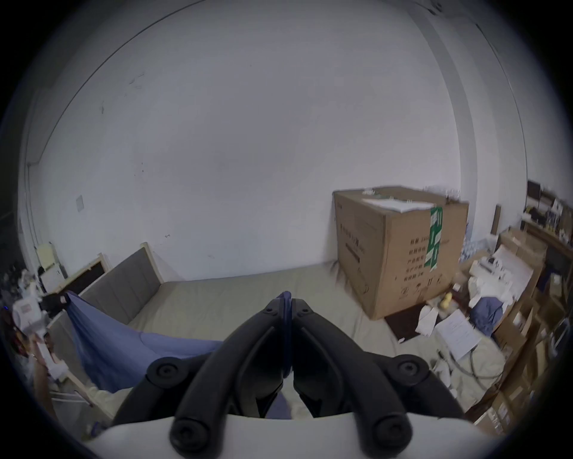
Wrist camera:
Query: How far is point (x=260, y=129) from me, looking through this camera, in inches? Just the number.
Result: 36.2
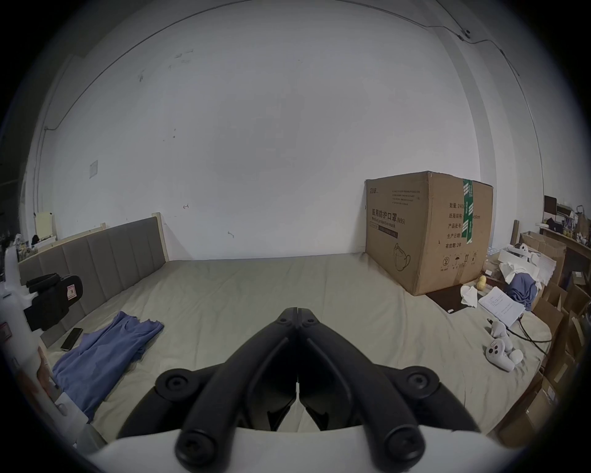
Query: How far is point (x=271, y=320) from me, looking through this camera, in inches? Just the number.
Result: 21.1
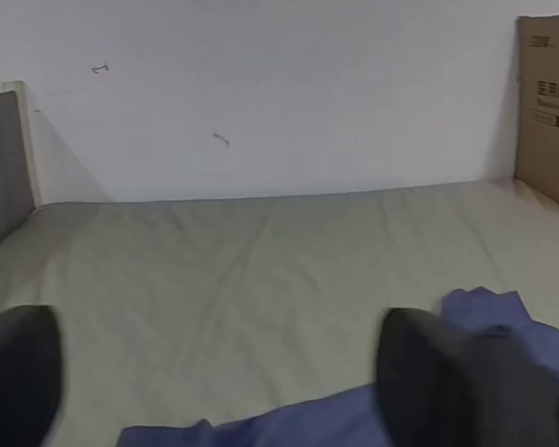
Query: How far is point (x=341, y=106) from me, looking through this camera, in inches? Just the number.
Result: 42.9
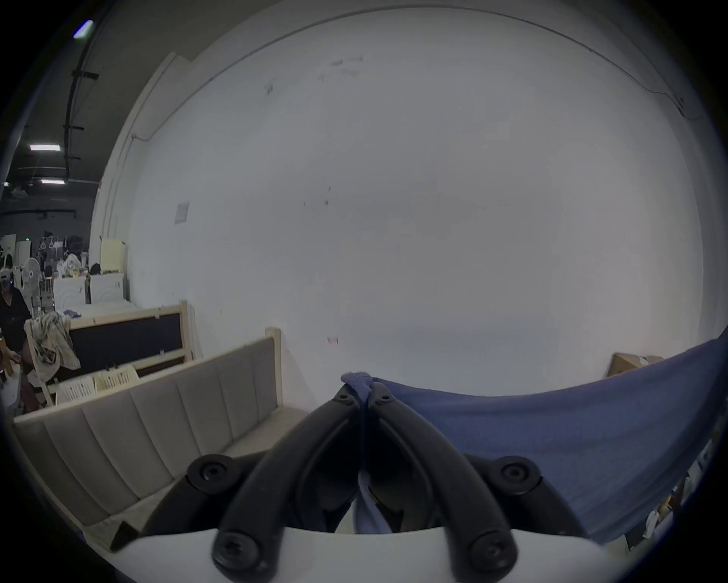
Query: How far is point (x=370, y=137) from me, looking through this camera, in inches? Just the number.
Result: 28.3
